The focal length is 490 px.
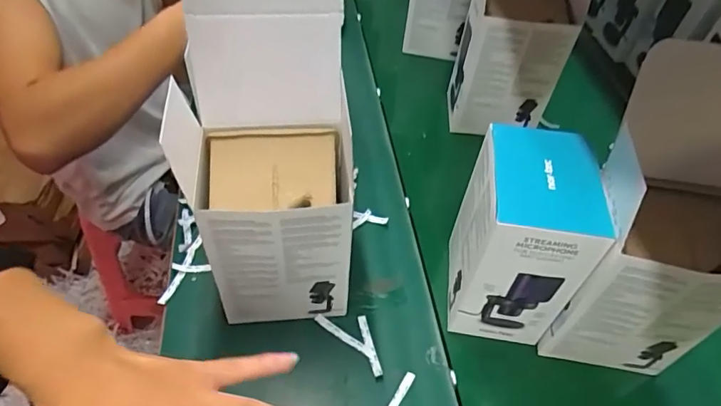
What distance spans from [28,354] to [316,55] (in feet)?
1.091

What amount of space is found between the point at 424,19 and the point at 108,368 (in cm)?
87.4

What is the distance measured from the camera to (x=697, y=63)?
43.6 cm

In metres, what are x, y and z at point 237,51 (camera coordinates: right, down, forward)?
(-0.118, -0.145, 0.469)

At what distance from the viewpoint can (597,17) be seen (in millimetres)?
1080

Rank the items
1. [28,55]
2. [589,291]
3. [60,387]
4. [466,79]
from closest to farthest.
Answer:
[60,387]
[589,291]
[28,55]
[466,79]

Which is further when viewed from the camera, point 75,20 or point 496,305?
point 75,20

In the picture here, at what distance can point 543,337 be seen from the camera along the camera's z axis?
0.600 m

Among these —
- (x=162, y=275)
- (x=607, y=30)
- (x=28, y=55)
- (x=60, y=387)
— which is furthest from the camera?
(x=162, y=275)

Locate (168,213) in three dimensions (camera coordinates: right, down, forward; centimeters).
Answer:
(-37.7, 2.0, 96.3)

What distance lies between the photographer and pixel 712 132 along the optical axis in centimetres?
48.8

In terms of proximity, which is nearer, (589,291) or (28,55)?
(589,291)

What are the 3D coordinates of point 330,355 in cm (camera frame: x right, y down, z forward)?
(-3.6, 18.9, 60.5)

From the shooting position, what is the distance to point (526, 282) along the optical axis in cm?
53.0

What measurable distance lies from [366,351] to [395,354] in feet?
0.119

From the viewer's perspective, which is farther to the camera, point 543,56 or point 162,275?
point 162,275

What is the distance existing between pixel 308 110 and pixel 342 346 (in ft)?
0.972

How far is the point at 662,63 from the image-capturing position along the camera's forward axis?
445 millimetres

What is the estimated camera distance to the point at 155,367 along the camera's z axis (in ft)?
1.031

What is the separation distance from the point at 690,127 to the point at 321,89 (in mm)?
369

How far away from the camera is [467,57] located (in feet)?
2.560

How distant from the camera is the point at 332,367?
59.5 cm

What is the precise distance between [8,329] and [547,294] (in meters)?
0.487
